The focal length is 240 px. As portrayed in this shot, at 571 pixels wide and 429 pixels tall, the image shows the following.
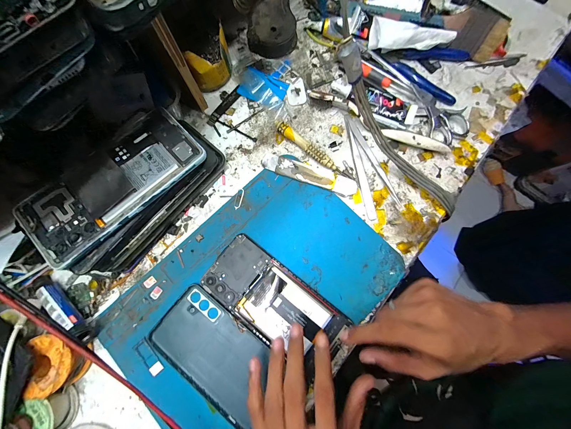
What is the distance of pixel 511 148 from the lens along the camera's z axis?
1.07m

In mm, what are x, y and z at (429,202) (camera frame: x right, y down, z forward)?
(170, -14, 284)

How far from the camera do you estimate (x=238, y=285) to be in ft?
0.86

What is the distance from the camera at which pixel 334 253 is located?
0.27 m

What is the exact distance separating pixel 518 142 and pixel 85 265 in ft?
4.82

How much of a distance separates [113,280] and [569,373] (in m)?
0.44

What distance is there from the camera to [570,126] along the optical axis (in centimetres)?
82.6

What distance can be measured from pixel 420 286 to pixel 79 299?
0.36 meters

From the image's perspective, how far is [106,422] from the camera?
0.25 meters

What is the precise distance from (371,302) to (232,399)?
174mm

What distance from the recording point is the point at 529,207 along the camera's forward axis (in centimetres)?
109.6

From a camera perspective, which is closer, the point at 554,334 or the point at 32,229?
the point at 32,229

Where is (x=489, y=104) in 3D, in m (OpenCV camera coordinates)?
(0.264, -0.143, 0.313)

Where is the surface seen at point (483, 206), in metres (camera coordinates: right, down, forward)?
(0.947, -0.038, 1.153)

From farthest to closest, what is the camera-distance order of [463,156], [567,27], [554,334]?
[567,27] > [463,156] > [554,334]

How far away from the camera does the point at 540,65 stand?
12.72 inches

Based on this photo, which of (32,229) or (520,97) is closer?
(32,229)

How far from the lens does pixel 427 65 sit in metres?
0.33

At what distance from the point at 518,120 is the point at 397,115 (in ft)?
3.52

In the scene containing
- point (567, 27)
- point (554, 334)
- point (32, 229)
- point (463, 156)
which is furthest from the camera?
point (567, 27)

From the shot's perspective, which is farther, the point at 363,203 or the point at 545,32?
the point at 545,32

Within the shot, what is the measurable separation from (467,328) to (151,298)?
0.31m

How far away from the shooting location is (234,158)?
302 millimetres
